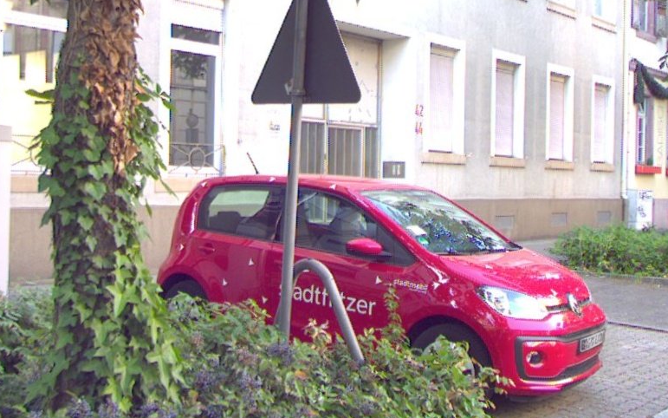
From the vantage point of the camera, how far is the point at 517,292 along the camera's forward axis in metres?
5.71

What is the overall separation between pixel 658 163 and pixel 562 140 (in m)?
5.16

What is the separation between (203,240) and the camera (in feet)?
22.9

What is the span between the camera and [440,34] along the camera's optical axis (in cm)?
1594

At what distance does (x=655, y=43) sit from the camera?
24.6m

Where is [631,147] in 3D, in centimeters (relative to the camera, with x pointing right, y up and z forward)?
(766, 155, 2314)

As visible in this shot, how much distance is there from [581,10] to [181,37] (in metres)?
11.0

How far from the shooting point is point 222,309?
6.80 m

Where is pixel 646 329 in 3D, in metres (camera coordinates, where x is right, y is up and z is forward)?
(3.14, -1.17, 9.07)

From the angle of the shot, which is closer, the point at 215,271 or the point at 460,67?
the point at 215,271

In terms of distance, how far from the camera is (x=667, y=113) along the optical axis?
1001 inches

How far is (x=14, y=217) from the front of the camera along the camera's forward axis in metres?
9.21

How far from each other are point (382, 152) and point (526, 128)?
4456 millimetres

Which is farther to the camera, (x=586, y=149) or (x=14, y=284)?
(x=586, y=149)

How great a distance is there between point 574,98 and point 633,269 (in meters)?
7.76

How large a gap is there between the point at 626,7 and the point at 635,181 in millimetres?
4406

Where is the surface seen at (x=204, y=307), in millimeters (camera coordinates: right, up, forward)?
(-1063, -769, 6945)

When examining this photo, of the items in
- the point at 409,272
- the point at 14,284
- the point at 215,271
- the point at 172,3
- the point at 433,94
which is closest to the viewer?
the point at 409,272

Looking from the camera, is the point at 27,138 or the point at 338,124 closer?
the point at 27,138

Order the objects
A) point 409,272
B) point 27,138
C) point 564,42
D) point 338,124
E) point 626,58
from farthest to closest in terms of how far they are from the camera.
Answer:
point 626,58 → point 564,42 → point 338,124 → point 27,138 → point 409,272

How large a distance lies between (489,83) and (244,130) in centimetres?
702

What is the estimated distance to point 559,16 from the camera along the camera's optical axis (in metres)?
19.8

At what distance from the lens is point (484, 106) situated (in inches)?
681
